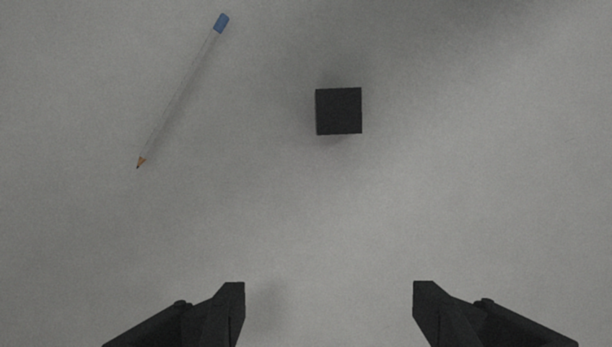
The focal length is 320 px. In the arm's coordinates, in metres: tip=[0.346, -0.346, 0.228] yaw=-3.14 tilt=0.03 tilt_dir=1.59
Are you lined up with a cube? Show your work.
Cube: at (338, 110)
Going straight down, the gripper lands at: (318, 219)
Gap right in the image: about 0.013 m
Gap up in the image: about 0.092 m
Image right, in the arm's axes = (cos(yaw), sin(yaw)) = (cos(-3.14), sin(-3.14)) = (-1.000, -0.002)
Image up, in the arm's axes = (-sin(yaw), cos(yaw)) = (0.002, -1.000)
Move = gap right * image right + gap up * image up = 0.013 * (-1.000, -0.002) + 0.092 * (0.002, -1.000) = (-0.013, -0.092) m
Goal = tip + move = (0.346, -0.346) + (-0.013, -0.092) = (0.333, -0.438) m
Distance to move = sqrt((-0.013)^2 + (-0.092)^2) = 0.093 m
Lined up (within 0.02 m)? 0.093 >= 0.02, so no
